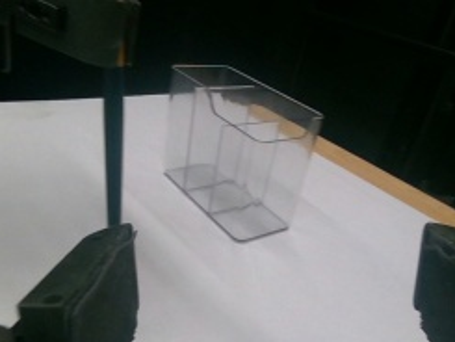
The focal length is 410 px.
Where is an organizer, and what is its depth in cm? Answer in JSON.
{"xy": [229, 181], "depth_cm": 30.4}
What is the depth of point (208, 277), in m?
0.278
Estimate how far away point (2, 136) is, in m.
0.386
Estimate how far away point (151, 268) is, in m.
0.274
